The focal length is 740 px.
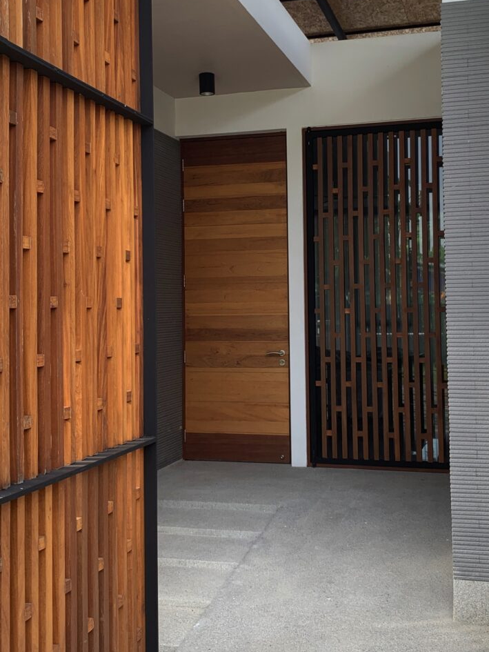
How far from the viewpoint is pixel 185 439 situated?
5.76m

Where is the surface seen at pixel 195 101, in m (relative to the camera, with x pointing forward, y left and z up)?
(5.64, 0.37, 1.72)

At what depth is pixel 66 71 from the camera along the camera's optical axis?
2.10m

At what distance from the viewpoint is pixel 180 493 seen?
15.4ft

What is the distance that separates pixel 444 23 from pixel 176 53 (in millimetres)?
2154

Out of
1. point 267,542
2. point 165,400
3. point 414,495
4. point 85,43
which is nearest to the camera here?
point 85,43

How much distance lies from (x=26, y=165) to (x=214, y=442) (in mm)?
3992

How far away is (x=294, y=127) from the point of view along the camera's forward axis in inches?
212

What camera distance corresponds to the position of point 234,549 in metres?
3.78

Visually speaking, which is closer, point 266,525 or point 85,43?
point 85,43

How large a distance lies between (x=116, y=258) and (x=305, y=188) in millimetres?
3152

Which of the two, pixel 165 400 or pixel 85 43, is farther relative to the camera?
pixel 165 400

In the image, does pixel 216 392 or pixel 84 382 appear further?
pixel 216 392

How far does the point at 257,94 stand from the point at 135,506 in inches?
148

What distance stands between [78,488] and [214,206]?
374 cm

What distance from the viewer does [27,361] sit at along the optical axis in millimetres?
1925

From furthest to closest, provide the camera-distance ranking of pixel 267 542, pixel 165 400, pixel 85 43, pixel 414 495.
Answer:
pixel 165 400
pixel 414 495
pixel 267 542
pixel 85 43

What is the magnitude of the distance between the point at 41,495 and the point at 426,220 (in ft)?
12.3

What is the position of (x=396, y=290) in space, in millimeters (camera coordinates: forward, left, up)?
(5141, -1062, 246)

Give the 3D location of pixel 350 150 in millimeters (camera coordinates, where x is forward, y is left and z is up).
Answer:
(5253, -763, 1259)

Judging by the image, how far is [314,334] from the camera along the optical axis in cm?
541

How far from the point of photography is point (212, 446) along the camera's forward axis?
5679mm

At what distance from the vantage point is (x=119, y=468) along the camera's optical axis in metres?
2.45
